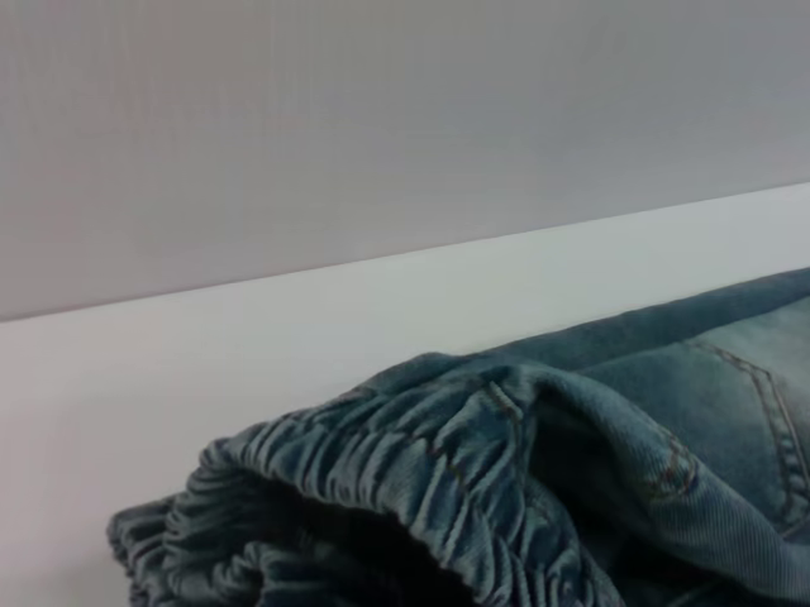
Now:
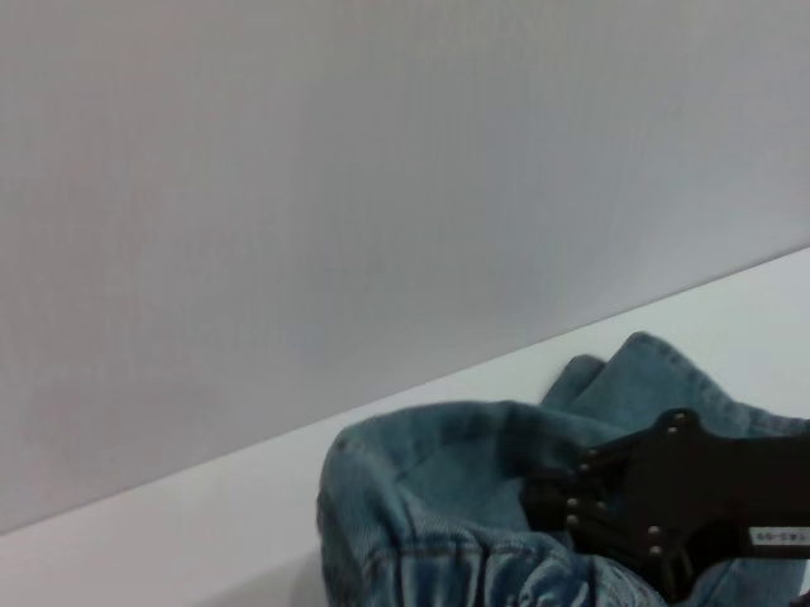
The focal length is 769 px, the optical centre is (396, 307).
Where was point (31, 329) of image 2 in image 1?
[250, 22]
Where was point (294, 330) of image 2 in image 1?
[539, 93]
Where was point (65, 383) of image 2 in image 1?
[275, 107]
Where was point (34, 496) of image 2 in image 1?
[221, 243]
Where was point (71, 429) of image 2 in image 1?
[272, 169]
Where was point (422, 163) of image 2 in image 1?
out of view
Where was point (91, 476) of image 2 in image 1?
[283, 232]
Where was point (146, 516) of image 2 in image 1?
[336, 289]
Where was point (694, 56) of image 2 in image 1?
out of view
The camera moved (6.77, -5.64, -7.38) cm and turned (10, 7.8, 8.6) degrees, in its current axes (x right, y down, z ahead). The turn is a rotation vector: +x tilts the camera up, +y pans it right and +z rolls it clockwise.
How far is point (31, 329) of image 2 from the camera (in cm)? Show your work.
Match in image 1: (250, 22)
Lens distortion: small
Corrected for the turn = (250, 22) rotated by (-10, -7.8, -8.6) degrees = (116, 191)
Disparity in y = 191 - 329 = -138 px
Pixels from centre = 191 - 307 = -116 px
Depth = (focal length * move down - pixels from centre * move ahead) / disparity = (769 * (-5.64) - (-116) * (-7.38)) / (-138) = (-4337.16 - 856.08) / (-138) = -5193.24 / (-138) = 37.6 cm
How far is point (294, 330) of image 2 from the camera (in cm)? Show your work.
Match in image 1: (539, 93)
Lens distortion: small
Corrected for the turn = (539, 93) rotated by (-10, -7.8, -8.6) degrees = (408, 224)
Disparity in x = 408 - 294 = 114 px
Pixels from centre = 408 - 396 = 12 px
Depth = (focal length * move right - pixels from centre * move ahead) / disparity = (769 * 6.77 - 12 * (-7.38)) / 114 = (5206.13 - (-88.56)) / 114 = 5294.69 / 114 = 46.4 cm
